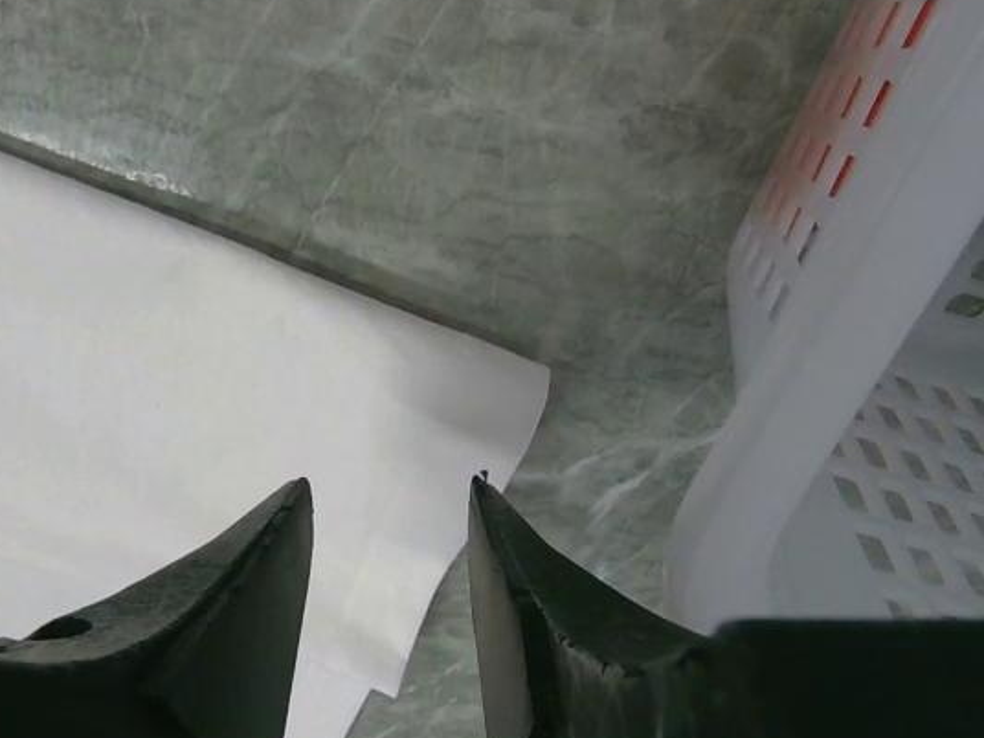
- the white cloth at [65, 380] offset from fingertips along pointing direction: 5.5cm
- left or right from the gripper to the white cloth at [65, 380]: left
